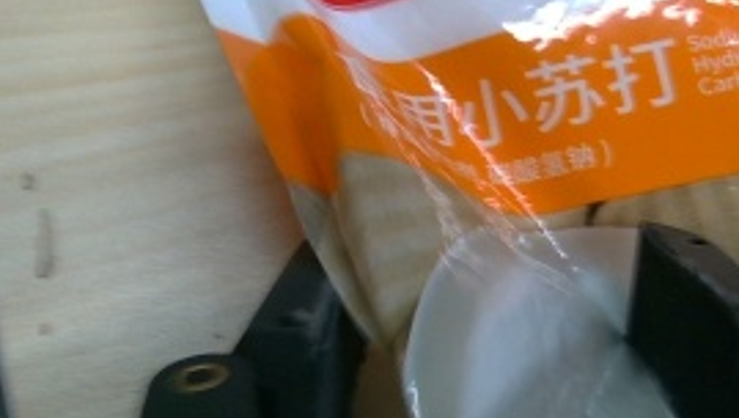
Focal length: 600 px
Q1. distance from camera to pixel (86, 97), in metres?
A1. 0.128 m

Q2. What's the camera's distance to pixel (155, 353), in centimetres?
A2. 10.9 cm

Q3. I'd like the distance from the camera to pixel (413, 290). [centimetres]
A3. 7.5 cm

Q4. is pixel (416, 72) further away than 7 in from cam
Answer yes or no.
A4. no

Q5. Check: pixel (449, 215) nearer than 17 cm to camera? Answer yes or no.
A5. yes

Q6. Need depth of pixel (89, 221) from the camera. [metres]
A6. 0.117 m

